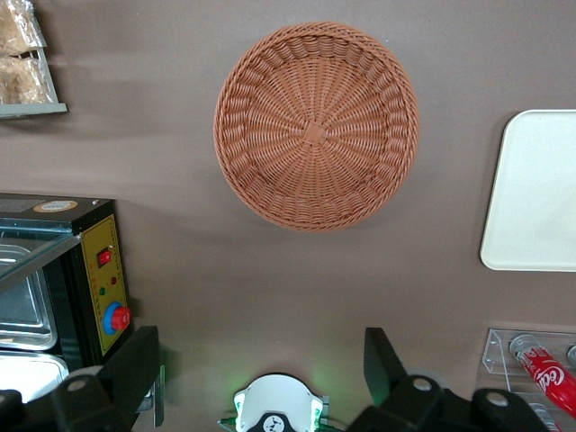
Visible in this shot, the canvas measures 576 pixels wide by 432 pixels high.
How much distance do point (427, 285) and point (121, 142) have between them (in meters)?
0.586

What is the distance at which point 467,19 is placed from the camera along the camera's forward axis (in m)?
0.485

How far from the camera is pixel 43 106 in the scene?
521mm

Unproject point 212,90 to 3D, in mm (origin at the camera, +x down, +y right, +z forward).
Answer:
(-202, -121, 541)

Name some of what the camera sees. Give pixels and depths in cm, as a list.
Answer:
- red button [121, 318]: 62.1 cm
- basket [315, 125]: 53.8 cm
- tray [536, 189]: 55.6 cm

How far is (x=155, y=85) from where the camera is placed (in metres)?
0.544

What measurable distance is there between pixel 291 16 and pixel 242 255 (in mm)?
392

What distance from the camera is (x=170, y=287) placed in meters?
0.670

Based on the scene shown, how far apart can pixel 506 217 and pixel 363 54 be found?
0.356 m

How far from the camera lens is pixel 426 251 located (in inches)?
23.96

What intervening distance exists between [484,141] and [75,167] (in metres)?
0.677

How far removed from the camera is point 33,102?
0.526 meters

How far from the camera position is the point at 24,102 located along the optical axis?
526 mm

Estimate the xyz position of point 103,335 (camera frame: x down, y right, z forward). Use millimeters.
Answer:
(195, -318, 589)

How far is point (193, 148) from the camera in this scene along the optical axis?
57.4 cm

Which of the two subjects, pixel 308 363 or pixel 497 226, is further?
pixel 308 363

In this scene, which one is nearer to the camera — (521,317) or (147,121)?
(147,121)

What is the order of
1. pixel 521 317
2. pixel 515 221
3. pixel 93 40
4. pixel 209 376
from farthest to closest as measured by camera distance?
pixel 209 376, pixel 521 317, pixel 515 221, pixel 93 40
